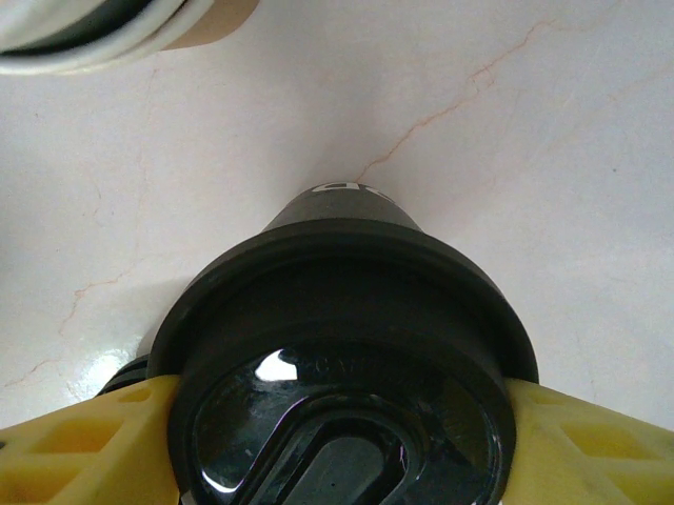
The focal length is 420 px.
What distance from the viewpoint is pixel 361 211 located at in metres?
0.115

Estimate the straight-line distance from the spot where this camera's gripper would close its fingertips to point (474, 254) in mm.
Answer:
124

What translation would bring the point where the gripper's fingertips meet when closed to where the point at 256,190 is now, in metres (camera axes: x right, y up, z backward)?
(-0.036, 0.061, -0.090)

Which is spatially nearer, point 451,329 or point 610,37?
point 451,329

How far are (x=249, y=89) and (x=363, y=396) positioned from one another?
0.137m

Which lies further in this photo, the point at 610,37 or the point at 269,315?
the point at 610,37

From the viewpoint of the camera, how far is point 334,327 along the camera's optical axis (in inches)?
2.70

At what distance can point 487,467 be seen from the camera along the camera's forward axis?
7.9 centimetres

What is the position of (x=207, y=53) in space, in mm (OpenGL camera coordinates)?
(-50, 79, -163)

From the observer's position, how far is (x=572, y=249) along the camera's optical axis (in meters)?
0.193

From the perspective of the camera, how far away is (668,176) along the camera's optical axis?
17.9cm

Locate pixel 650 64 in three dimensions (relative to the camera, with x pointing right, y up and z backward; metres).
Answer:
(0.125, 0.074, -0.162)

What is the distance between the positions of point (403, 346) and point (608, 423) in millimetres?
39

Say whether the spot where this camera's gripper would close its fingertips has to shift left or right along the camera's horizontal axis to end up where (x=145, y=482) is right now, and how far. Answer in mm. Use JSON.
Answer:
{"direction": "left", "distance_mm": 35}

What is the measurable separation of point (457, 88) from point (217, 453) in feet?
0.507

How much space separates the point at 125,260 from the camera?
0.199 meters

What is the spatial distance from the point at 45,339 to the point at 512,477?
9.15 inches

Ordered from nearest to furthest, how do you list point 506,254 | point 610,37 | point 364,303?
point 364,303
point 610,37
point 506,254

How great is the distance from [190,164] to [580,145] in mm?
168

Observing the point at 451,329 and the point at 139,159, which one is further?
the point at 139,159

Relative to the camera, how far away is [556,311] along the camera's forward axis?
0.676ft

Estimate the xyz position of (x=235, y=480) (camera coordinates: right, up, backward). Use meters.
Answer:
(-0.020, -0.045, -0.082)

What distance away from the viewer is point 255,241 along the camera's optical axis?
0.267 feet

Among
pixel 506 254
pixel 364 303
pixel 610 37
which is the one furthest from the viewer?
pixel 506 254

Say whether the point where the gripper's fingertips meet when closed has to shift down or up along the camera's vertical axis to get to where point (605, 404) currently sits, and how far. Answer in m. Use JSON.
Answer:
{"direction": "down", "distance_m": 0.051}

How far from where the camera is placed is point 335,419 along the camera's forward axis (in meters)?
0.076
